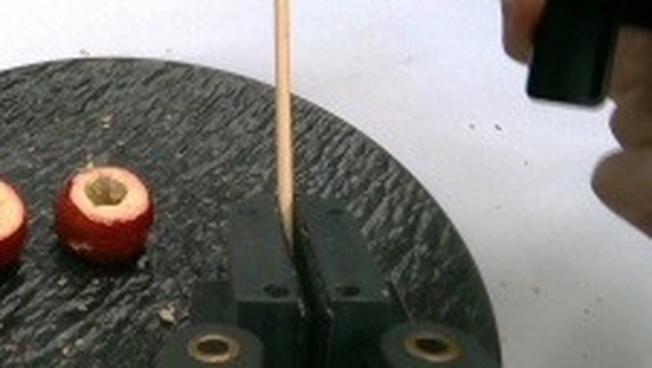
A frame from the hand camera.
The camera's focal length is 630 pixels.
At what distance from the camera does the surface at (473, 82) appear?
36.9cm.
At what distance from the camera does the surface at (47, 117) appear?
22.1cm.
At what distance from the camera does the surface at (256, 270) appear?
8.4cm.
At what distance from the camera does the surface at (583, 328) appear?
24.9cm.
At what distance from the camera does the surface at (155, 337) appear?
17.6cm.
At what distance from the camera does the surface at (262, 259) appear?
8.7cm.
